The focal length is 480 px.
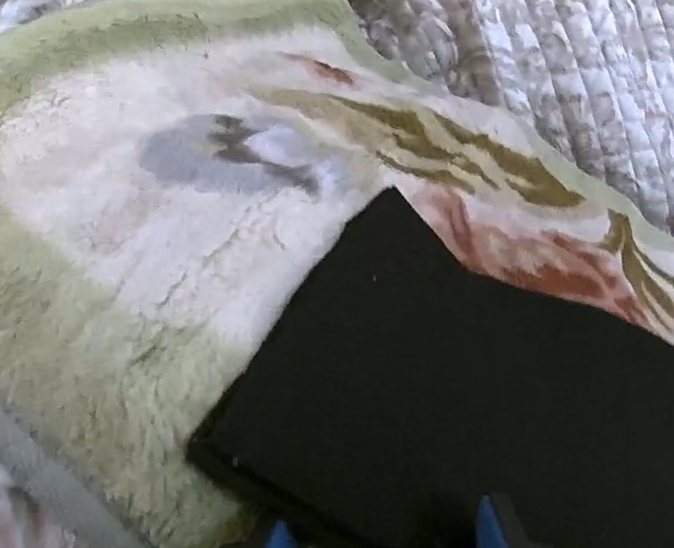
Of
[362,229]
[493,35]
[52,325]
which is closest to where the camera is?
[52,325]

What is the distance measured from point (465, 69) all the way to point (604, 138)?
16.8 cm

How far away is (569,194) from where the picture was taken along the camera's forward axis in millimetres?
391

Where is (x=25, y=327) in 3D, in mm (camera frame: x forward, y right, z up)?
(109, -85, -9)

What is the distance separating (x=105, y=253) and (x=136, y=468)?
73 millimetres

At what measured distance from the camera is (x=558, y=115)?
0.461 meters

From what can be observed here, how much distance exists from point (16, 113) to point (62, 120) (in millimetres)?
22

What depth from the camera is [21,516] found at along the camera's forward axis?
0.088 metres

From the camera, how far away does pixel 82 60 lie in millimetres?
182

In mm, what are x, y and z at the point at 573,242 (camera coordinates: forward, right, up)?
(316, 170, 29)

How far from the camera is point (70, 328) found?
114 mm

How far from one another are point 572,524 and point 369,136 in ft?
0.718

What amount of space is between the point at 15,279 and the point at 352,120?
198mm

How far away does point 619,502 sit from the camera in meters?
0.132

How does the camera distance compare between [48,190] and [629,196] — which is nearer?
[48,190]

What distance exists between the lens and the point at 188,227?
0.153m

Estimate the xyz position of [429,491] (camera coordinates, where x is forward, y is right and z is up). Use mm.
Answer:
(111, 24, -55)

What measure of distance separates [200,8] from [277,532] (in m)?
0.281

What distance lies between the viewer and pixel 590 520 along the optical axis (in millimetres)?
122

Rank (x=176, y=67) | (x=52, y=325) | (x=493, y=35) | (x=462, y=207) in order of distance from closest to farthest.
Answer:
(x=52, y=325) → (x=176, y=67) → (x=462, y=207) → (x=493, y=35)

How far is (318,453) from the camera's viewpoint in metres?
0.106

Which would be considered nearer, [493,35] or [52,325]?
[52,325]

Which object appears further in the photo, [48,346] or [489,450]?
[489,450]
